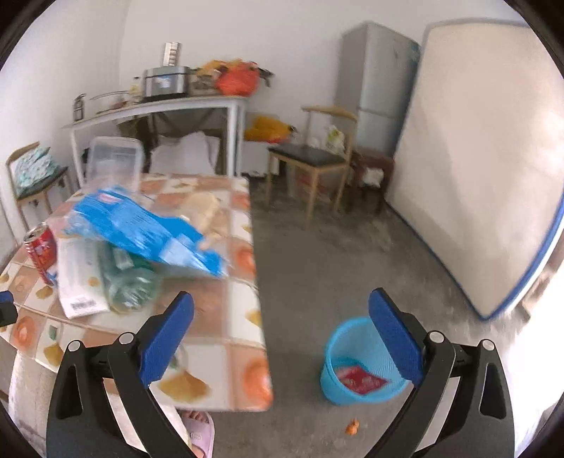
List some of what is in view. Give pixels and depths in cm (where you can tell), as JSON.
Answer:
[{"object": "white packet", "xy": [79, 278]}, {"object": "red can", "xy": [40, 250]}, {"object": "crumpled green wrapper", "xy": [130, 281], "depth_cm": 19.5}, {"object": "big blue bag", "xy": [141, 229], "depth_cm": 22.1}, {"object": "small orange scrap", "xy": [352, 427]}, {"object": "blue basket", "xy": [356, 369], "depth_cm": 57.1}]

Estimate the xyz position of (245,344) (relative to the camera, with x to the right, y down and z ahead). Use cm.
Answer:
(-3.8, 12.5, 22.1)

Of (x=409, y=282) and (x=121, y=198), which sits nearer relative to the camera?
(x=121, y=198)

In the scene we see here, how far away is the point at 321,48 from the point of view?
1.661 meters

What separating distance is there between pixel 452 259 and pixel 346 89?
1.769 meters

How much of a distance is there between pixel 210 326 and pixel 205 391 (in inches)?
3.17

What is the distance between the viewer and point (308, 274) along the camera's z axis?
100.6 centimetres

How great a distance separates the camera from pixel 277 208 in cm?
151.0

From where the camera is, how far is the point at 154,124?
6.031 feet

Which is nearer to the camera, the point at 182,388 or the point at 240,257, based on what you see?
the point at 182,388

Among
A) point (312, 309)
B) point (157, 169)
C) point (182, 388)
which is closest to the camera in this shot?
point (182, 388)

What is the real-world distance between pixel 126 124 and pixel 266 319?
1.974m

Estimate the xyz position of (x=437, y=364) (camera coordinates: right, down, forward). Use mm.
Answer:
(53, 44, 48)

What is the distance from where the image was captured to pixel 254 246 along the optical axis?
114.7 cm

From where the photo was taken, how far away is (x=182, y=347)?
0.642 feet

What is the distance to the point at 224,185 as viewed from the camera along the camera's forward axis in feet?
1.868

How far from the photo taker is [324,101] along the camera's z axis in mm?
2040

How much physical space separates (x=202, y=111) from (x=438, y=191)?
2.203 meters
